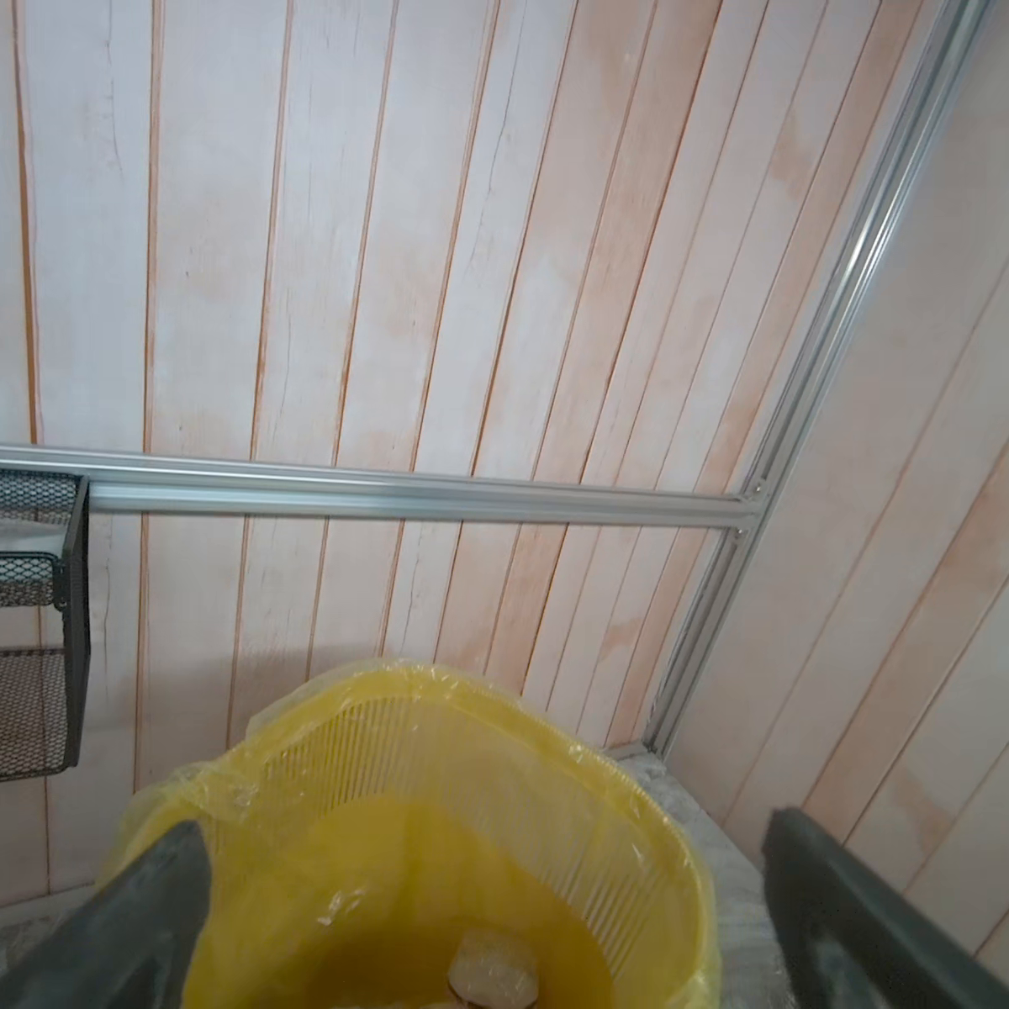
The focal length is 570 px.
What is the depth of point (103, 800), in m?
0.491
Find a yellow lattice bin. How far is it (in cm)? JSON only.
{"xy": [404, 814], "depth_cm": 41.1}
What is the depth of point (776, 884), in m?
0.091
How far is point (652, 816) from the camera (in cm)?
32.9
